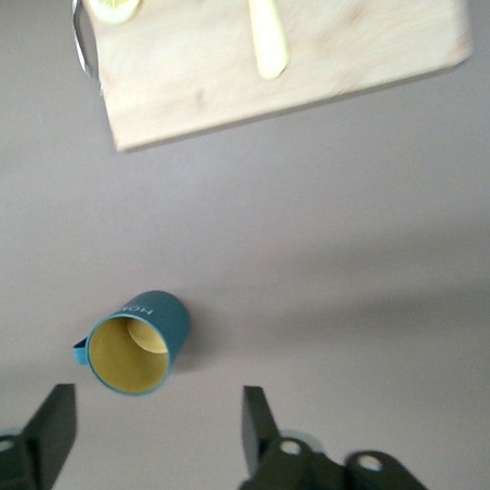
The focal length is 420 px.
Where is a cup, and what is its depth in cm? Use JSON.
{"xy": [130, 351], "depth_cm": 45.2}
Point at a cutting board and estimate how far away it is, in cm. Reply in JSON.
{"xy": [179, 75], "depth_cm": 41.3}
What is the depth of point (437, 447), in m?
0.43
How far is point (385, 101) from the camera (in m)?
0.39
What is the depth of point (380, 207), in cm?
40.1
